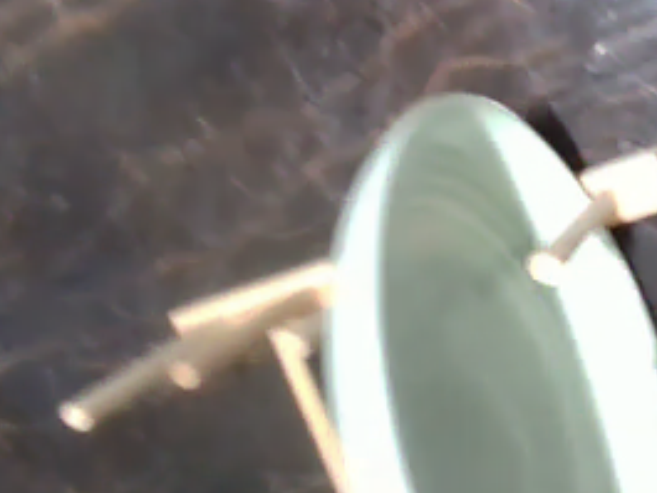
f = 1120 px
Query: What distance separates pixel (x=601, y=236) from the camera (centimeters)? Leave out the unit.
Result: 38.5
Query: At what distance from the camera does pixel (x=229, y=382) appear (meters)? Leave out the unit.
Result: 0.487
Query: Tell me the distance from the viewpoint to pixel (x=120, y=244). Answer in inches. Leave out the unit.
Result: 19.4
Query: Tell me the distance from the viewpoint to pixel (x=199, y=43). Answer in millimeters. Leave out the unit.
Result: 455
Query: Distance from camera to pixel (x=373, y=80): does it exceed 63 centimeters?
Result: No
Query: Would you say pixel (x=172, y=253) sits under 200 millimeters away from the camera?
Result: No
